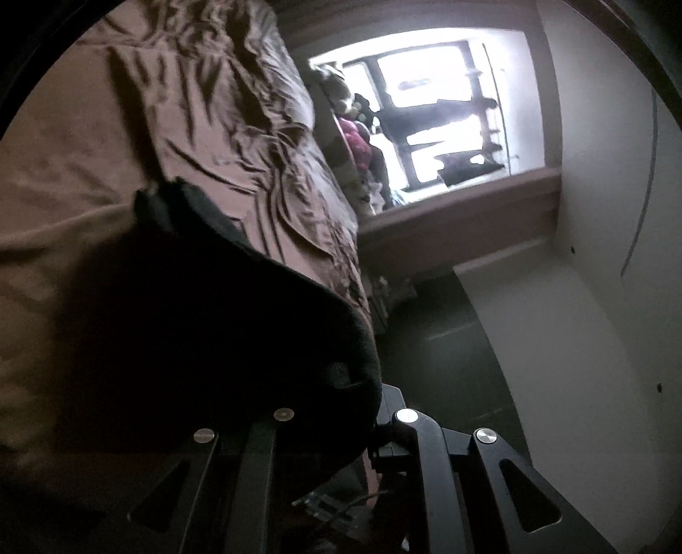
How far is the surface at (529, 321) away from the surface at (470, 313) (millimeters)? They're about 491 mm apart.
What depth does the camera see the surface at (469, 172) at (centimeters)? It's 189.7 cm away.
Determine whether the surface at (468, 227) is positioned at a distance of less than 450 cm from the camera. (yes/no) yes
